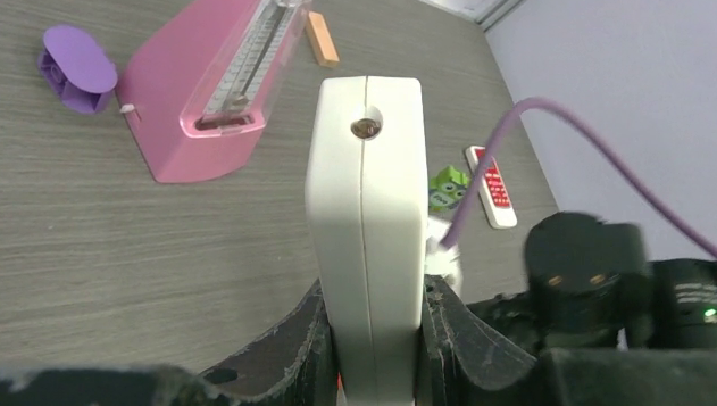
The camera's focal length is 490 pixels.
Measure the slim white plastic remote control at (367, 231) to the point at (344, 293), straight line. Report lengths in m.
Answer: 0.019m.
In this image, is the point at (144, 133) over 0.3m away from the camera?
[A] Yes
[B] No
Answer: A
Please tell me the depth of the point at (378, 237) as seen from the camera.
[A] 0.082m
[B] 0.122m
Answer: A
